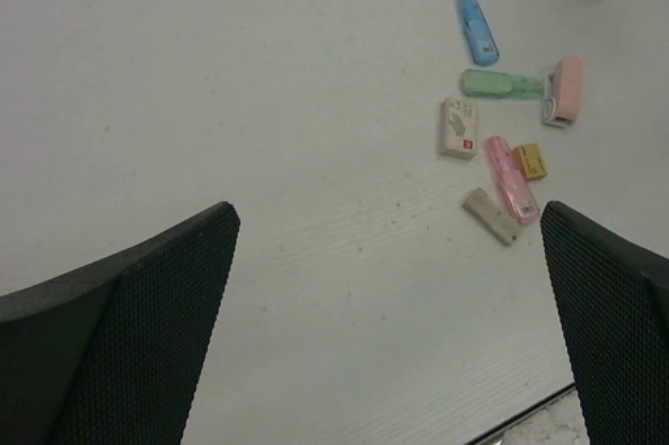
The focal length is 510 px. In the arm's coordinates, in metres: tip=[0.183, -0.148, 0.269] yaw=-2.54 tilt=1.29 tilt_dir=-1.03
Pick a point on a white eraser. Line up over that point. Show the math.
White eraser: pixel (457, 112)
Where the gripper would land: (320, 332)
Offset right in the image ~ 0.109 m
Offset up in the image ~ 0.190 m
Image right, in the arm's axes = (cos(yaw), sin(yaw)) = (cos(-2.54), sin(-2.54)) = (-0.824, -0.566)
Image up, in the arm's axes = (-sin(yaw), cos(yaw)) = (0.566, -0.824)
Move = offset right * image right + offset up * image up = 0.109 * (-0.824, -0.566) + 0.190 * (0.566, -0.824) = (0.018, -0.218) m
New position = tip + move = (0.183, -0.148) + (0.018, -0.218) = (0.201, -0.366) m
Distance to move = sqrt(0.018**2 + (-0.218)**2) = 0.219 m
Lined up to begin with (within 0.02 m)? 0.219 >= 0.02, so no
